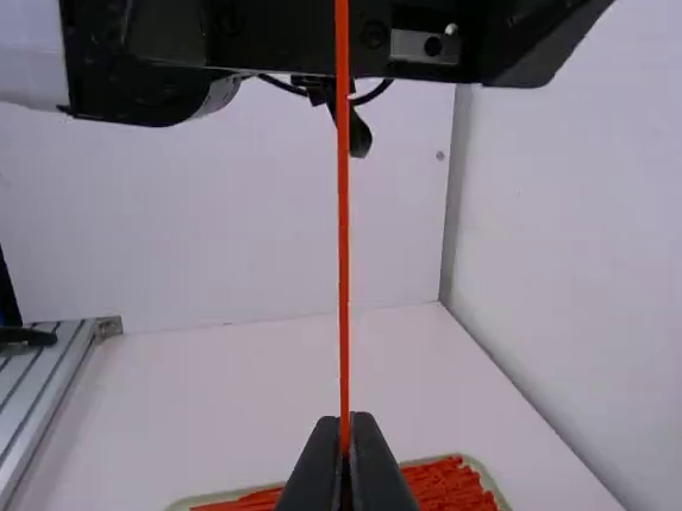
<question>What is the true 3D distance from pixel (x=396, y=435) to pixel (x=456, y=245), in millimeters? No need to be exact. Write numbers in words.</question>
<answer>Four hundred thirty-six millimetres</answer>
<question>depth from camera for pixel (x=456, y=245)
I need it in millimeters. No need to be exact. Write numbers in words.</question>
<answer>Nine hundred twenty-seven millimetres</answer>
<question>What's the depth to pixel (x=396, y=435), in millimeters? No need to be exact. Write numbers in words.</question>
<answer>Six hundred thirteen millimetres</answer>
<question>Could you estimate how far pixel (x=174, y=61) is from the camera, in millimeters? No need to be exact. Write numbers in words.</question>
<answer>One hundred seventeen millimetres</answer>
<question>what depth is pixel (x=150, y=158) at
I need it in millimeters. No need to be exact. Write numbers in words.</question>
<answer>Seven hundred fifty-one millimetres</answer>
